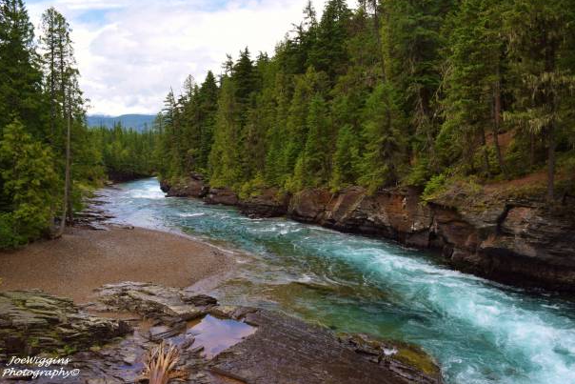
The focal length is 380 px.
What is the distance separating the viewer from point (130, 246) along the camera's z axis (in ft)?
93.4

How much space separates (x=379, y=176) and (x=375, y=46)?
2224 centimetres

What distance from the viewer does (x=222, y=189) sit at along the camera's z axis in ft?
200

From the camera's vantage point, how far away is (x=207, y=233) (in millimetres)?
36462

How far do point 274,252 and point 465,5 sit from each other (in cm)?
2200

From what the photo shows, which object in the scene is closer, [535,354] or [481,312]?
[535,354]

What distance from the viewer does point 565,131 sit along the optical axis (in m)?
18.9

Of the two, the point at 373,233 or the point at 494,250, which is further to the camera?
the point at 373,233

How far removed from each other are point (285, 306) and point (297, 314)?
49.2 inches

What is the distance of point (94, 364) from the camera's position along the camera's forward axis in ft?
37.1

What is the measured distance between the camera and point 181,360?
11851mm

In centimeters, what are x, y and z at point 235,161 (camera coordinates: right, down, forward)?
(-827, -485, 6001)

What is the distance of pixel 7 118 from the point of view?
85.7 ft

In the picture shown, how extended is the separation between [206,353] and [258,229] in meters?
26.7

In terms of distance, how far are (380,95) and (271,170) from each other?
21592 mm

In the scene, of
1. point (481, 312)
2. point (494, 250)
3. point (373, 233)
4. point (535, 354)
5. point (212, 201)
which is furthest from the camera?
point (212, 201)

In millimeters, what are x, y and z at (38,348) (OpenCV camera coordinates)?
(-7586, 4757, 11502)

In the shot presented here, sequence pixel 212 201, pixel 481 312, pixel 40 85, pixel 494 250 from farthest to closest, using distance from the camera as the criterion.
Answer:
pixel 212 201, pixel 40 85, pixel 494 250, pixel 481 312

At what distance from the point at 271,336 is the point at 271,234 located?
2262cm

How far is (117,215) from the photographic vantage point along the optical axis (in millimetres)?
46243

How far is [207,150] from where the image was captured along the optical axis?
236ft

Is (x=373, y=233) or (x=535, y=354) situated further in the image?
(x=373, y=233)

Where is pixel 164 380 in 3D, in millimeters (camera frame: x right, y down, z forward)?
(-3314, 5067, 10140)
